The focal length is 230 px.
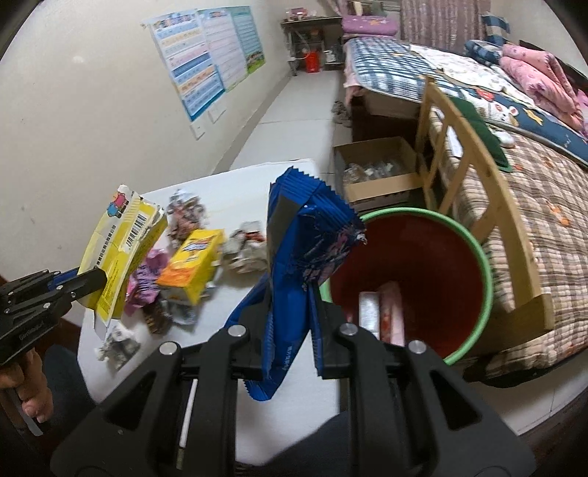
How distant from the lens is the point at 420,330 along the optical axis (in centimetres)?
36.6

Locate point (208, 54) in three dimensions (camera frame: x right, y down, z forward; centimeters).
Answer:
(-46.4, -98.7, 91.3)

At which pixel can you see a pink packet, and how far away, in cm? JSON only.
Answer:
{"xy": [389, 312], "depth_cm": 41.3}

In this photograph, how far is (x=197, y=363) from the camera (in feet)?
0.209

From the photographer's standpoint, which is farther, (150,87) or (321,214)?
(150,87)

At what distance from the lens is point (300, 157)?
1.229m

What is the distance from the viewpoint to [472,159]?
33.5cm

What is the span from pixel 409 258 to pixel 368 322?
0.148 meters

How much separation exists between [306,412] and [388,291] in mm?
315

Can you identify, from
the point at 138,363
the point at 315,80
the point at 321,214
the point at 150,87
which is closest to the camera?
the point at 321,214

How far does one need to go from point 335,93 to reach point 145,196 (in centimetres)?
183.0

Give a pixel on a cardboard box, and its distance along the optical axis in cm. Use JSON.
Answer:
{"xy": [378, 169], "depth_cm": 85.3}

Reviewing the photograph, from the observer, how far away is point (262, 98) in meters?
1.622

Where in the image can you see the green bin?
[484, 278]

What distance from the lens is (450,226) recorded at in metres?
0.283

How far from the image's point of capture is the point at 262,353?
0.068 m

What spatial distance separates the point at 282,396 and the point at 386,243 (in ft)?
0.963

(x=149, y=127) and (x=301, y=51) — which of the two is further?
(x=301, y=51)

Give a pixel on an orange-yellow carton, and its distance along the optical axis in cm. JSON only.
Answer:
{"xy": [194, 264], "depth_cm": 28.6}

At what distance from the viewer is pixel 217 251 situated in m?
0.337

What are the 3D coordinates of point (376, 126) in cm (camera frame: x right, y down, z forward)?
(33.5, -41.8, 79.1)

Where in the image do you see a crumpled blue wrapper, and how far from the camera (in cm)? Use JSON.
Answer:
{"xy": [297, 257], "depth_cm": 8.6}
